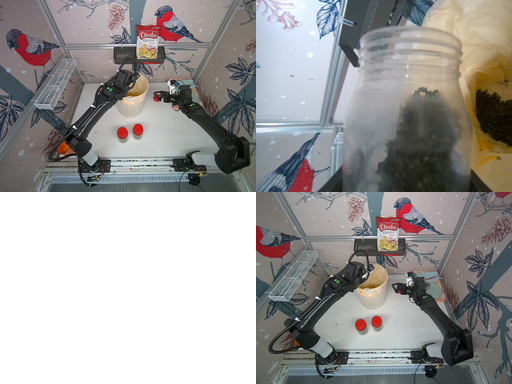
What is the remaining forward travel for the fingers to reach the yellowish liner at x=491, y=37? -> 164 millimetres.
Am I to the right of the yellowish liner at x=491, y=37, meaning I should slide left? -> No.
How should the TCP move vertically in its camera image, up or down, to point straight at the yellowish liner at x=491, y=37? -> Up.
